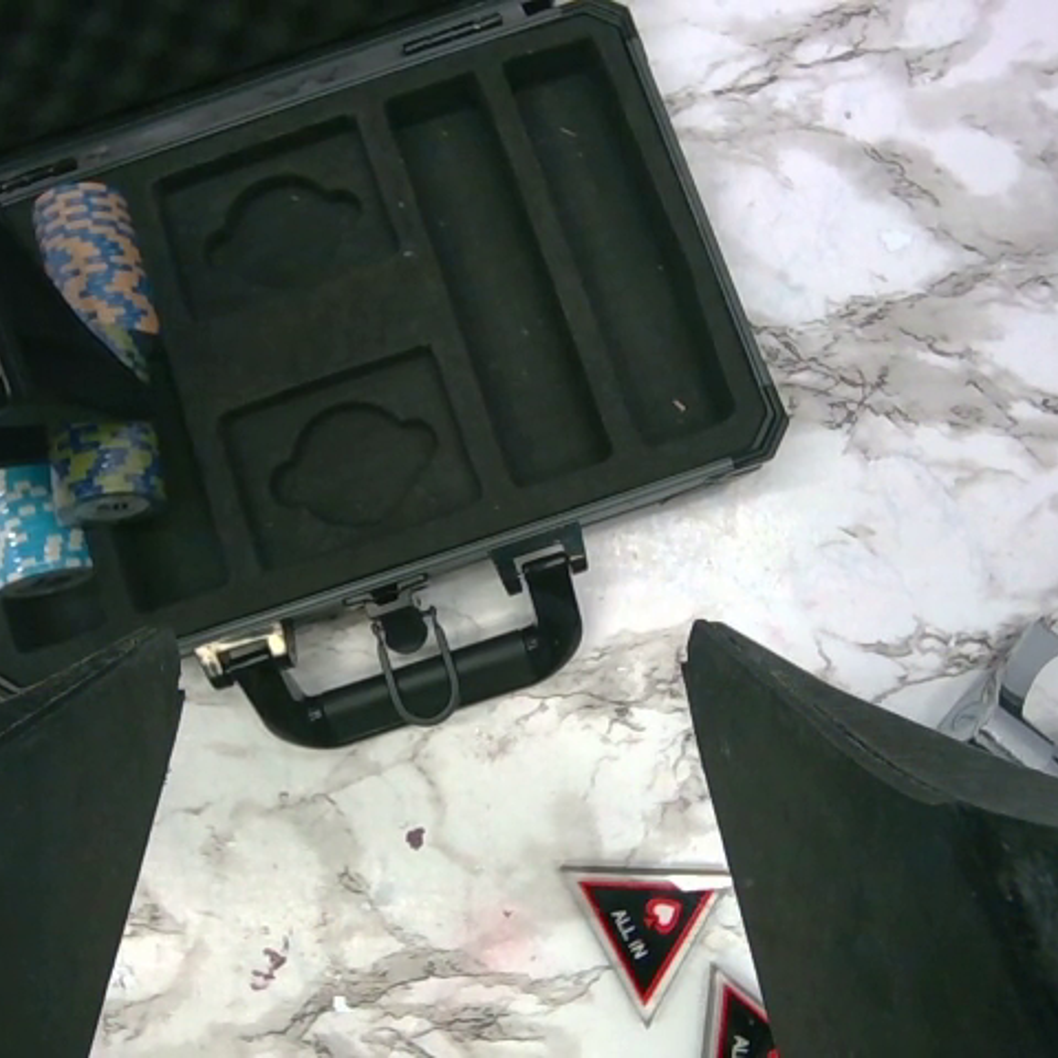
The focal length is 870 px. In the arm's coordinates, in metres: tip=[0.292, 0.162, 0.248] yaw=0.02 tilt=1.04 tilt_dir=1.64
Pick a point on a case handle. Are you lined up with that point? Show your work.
Case handle: pixel (450, 682)
Where the gripper would land, going straight down: (495, 666)
Offset right in the picture: about -0.018 m
Offset up in the picture: about -0.006 m
Picture right, in the arm's axes = (cos(yaw), sin(yaw)) = (cos(0.02), sin(0.02)) = (1.000, 0.020)
Picture up, in the arm's axes = (-sin(yaw), cos(yaw)) = (-0.020, 1.000)
Move = offset right * picture right + offset up * picture up = -0.018 * (1.000, 0.020) + (-0.006) * (-0.020, 1.000) = (-0.018, -0.006) m
New position = tip + move = (0.292, 0.162) + (-0.018, -0.006) = (0.274, 0.156) m
Length of the move = sqrt((-0.018)^2 + (-0.006)^2) = 0.019 m
Lined up (within 0.02 m)? 0.019 < 0.02, so yes
